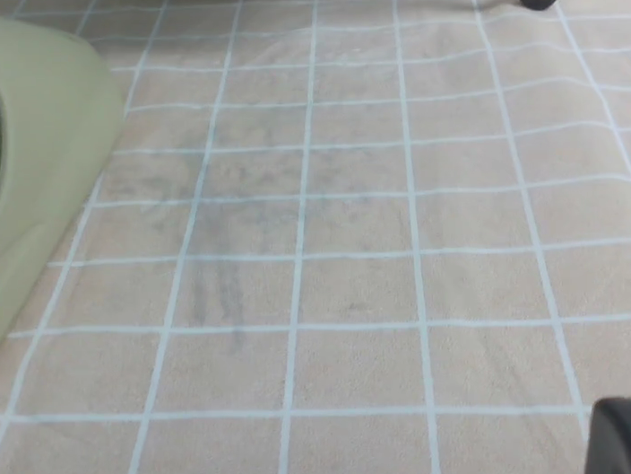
What depth does the camera see the spot at (69, 65) at?
38.8 cm.
Let me check the distance from the spot at (455, 212) to the spot at (459, 262).
3.2 cm.
Determine whether the spot at (369, 158) or the spot at (185, 425) is closer to the camera.
The spot at (185, 425).
How far is it from the spot at (389, 239) over to the spot at (369, 158)?
5.9 cm.
Report the depth value at the spot at (459, 262).
32.6 cm.
What depth would a depth sensor at the camera report for the spot at (68, 144)?
35.7 cm.
What's the range from the camera to the spot at (389, 239)?
34.0 cm.
